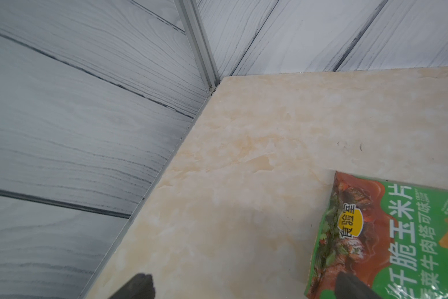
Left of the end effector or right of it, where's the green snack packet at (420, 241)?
right
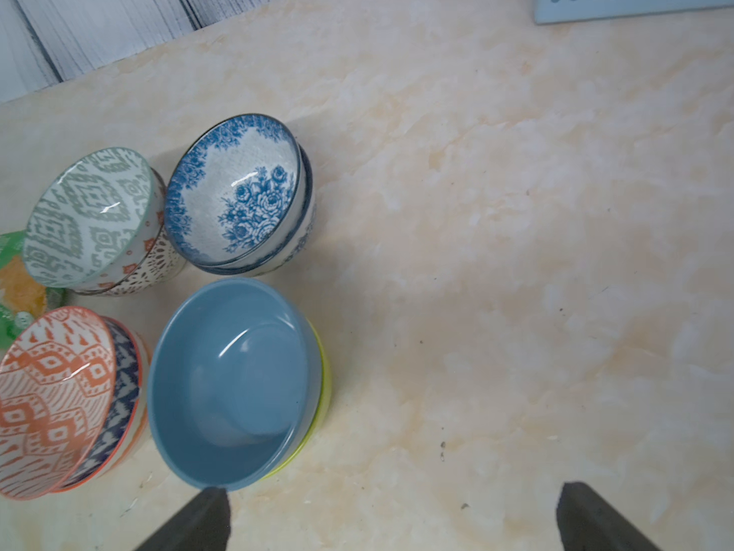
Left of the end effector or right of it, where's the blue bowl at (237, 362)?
left
